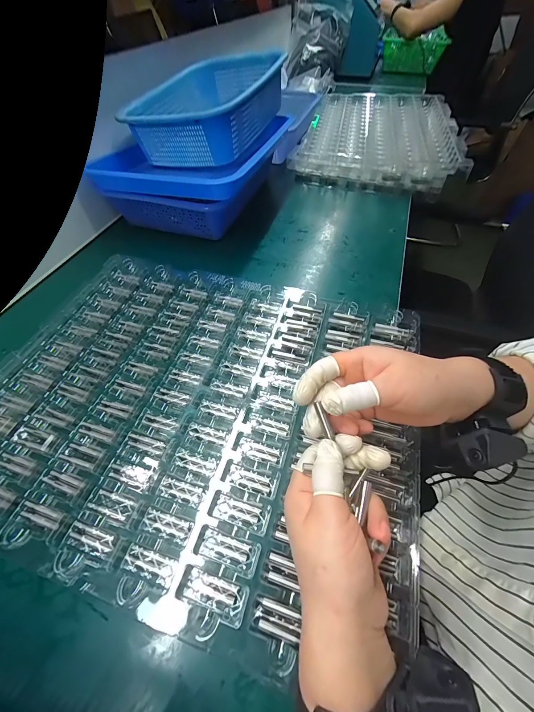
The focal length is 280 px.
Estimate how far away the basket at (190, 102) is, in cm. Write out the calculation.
Endpoints: (138, 144), (286, 54)
Actual size ≈ 34.5 cm
Size in the image = √((286 - 138)² + (144 - 54)²) = 173 px
Depth = focal length · actual size / size in the image = 280 · 34.5 / 173 = 55.8 cm
